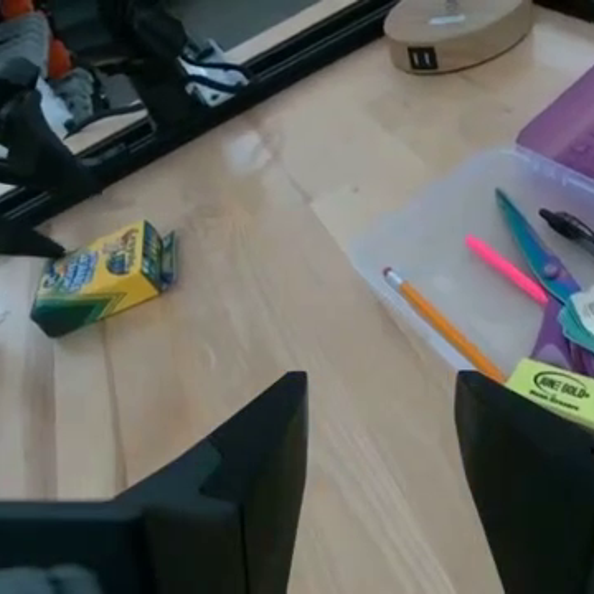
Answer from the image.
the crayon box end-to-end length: 12 centimeters.
